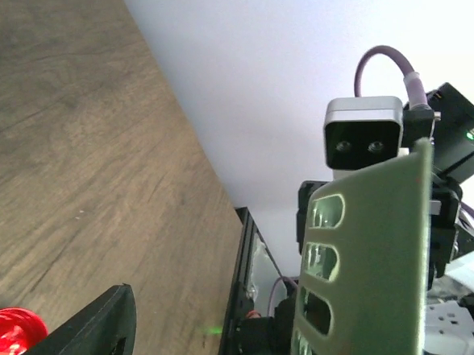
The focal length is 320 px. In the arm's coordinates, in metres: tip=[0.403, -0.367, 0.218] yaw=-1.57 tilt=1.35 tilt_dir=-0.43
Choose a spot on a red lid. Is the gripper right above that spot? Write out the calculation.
Red lid: at (7, 332)
Going straight down, the gripper lands at: (221, 302)
Offset right in the picture ≈ 0.052 m (measured parallel to the ground, though from here the point appears left of the landing spot)
Offset up in the picture ≈ 0.023 m (measured parallel to the ground, though from here the point appears below the landing spot)
Picture right, in the arm's axes = (cos(yaw), sin(yaw)) = (cos(-1.57), sin(-1.57)) = (0.001, -1.000)
Picture up, in the arm's axes = (-sin(yaw), cos(yaw)) = (1.000, 0.001)
Move = offset right · picture right + offset up · picture up = 0.052 · (0.001, -1.000) + 0.023 · (1.000, 0.001) = (0.023, -0.052) m
Goal = tip + move = (0.403, -0.367) + (0.023, -0.052) = (0.426, -0.419) m
Distance to move = √(0.023² + (-0.052)²) = 0.057 m
Lined up (within 0.02 m)? 0.057 ≥ 0.02, so no
